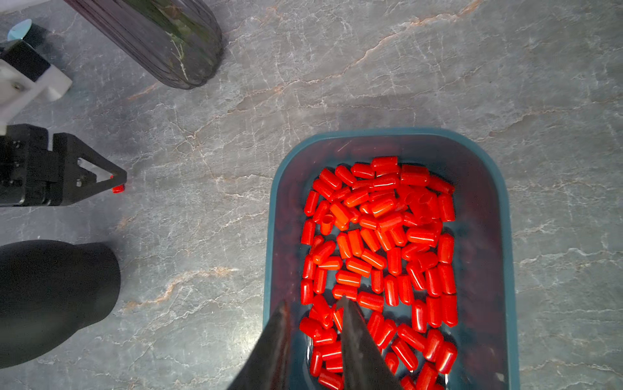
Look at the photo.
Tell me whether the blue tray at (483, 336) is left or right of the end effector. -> right
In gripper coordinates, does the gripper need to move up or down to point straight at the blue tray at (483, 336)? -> down
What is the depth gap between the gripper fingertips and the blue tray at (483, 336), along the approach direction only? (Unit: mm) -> around 34 millimetres
